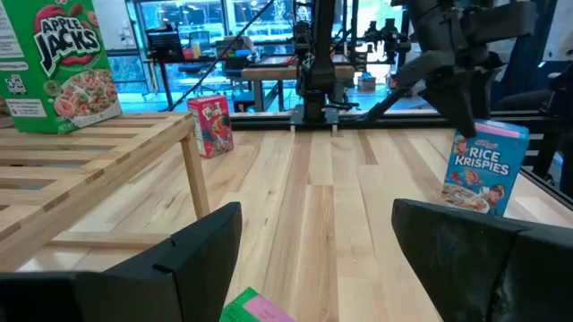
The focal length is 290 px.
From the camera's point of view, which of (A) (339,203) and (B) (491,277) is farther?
(A) (339,203)

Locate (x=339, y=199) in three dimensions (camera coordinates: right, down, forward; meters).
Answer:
(0.079, 0.055, 0.454)

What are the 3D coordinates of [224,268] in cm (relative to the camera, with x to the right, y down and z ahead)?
(-1.9, 3.1, 8.6)

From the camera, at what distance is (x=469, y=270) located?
0.067 metres

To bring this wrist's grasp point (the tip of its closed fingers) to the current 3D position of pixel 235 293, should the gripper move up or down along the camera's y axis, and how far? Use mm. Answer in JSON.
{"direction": "down", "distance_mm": 115}

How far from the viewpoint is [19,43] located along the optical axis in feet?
0.685

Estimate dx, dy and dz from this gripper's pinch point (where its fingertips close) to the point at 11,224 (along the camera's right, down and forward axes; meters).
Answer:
(-0.134, 0.008, 0.018)

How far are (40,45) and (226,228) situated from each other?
239 mm

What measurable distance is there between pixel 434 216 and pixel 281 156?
1.779ft

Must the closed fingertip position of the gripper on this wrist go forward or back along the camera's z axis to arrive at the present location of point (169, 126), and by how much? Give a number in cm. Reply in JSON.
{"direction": "forward", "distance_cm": 14.8}

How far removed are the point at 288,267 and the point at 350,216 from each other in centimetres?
12.7

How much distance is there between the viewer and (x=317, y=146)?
2.185 feet

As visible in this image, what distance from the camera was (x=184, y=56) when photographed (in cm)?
403.6

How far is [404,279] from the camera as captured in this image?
0.304 metres

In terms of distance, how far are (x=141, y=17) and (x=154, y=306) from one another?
4.940 meters

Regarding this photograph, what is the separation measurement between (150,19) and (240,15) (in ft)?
4.135

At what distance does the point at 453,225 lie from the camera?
7.4cm

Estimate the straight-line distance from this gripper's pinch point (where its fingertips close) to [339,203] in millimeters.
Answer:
343

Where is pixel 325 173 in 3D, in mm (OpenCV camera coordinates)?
(67, 18, 535)

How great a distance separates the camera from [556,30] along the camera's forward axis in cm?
285.6

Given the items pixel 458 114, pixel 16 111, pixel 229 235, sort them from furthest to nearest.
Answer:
pixel 458 114, pixel 16 111, pixel 229 235

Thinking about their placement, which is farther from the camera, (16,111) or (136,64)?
(136,64)

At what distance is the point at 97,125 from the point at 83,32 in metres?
0.081

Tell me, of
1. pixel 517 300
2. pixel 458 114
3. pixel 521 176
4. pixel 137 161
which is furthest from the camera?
pixel 521 176

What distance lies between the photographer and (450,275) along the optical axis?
74mm

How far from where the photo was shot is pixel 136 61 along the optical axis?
14.767 feet

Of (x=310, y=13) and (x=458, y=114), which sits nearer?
(x=458, y=114)
